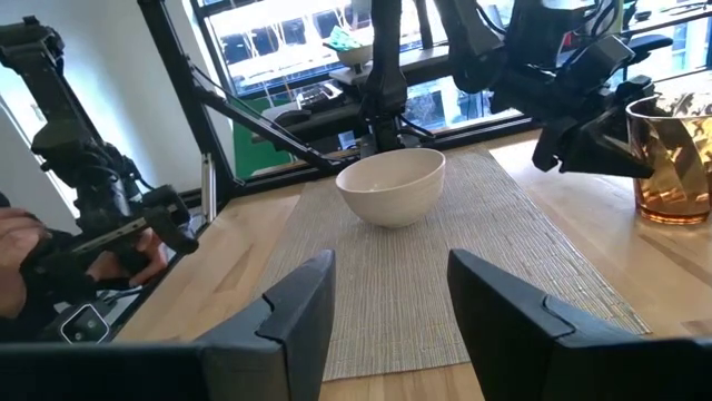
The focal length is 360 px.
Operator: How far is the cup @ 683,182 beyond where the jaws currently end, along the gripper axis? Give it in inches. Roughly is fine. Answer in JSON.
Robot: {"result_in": 9}
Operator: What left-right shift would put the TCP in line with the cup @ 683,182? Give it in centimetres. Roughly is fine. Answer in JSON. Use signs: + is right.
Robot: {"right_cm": 29}
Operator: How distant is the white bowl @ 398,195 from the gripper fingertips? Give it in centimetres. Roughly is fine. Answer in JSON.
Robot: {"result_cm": 33}
